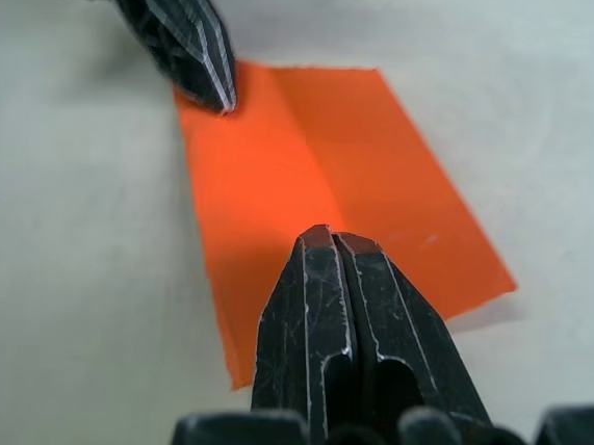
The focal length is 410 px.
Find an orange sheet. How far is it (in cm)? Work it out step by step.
Position in the image: (320, 146)
Opposite edges: (203, 238), (435, 160)
Apparent size = √((435 − 203)² + (238 − 160)²) = 245 px
Real size ≈ 7.8 cm
Depth = focal length × real size ÷ apparent size = 410 × 7.8 ÷ 245 = 13.1 cm
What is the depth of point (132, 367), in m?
0.100
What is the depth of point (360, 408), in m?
0.062
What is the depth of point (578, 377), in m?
0.097
